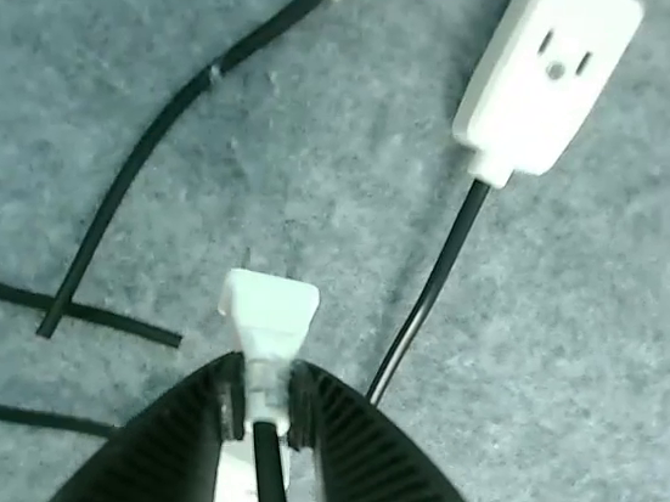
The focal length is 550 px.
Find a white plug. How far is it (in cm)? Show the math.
Pixel: (566, 30)
Endpoints: (486, 49), (592, 106)
Span in the image = sqrt((592 - 486)^2 + (106 - 49)^2) = 120 px
True span ≈ 3.2 cm
Depth = focal length * true span / span in the image = 550 * 3.2 / 120 = 14.7 cm
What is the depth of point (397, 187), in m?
0.17
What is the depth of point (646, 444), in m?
0.20
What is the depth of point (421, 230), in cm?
17.4
